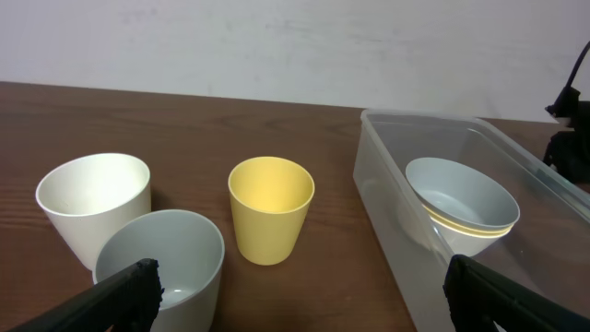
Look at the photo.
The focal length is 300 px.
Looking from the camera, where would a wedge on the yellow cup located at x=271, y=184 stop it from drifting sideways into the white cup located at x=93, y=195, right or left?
left

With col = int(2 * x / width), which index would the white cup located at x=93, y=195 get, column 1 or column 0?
column 0

